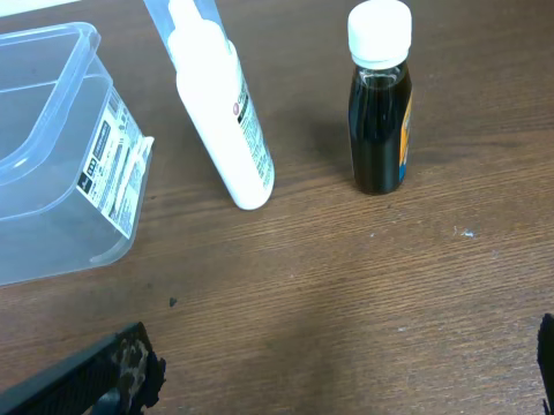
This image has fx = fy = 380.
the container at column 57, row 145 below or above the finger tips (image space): Above
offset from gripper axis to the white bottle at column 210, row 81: Left by 2.3 inches; up by 2.0 inches
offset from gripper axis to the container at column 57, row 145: Left by 5.6 inches; up by 0.8 inches
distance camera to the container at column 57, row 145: 7.7 inches
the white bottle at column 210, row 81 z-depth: 7.2 inches
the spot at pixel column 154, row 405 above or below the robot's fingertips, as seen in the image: Below
